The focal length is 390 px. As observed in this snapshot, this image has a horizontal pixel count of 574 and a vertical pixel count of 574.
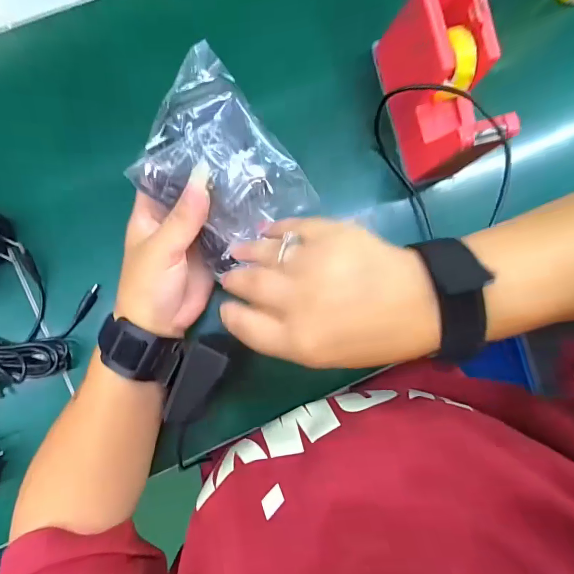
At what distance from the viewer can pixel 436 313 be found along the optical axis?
0.21 m

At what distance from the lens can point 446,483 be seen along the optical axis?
0.694ft

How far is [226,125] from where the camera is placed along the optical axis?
23.1 centimetres

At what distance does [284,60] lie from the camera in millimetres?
373

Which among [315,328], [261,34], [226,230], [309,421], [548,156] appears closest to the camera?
[315,328]

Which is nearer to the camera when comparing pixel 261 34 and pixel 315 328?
pixel 315 328

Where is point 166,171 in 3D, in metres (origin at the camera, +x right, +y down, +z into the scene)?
(-0.073, -0.068, 0.228)

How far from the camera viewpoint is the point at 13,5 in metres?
0.33

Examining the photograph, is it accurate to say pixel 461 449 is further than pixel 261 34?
No

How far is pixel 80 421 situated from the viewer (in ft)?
0.80

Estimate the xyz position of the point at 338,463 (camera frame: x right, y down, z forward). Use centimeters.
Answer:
(3.2, 11.4, 24.8)

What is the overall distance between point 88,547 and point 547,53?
1.85 m

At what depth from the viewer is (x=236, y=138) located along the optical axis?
23.5cm

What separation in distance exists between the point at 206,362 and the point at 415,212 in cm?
24.7

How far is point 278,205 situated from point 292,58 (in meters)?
0.18

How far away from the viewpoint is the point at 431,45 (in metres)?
0.31

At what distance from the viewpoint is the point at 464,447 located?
8.80 inches

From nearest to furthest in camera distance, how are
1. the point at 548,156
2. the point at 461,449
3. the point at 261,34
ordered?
the point at 461,449 < the point at 261,34 < the point at 548,156

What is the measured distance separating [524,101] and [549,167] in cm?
26.0

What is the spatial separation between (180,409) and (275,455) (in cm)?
7.3

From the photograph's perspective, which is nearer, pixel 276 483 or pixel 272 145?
pixel 276 483

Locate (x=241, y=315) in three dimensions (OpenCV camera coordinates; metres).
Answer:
(-0.027, 0.016, 0.213)

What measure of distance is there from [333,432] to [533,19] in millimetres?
1745
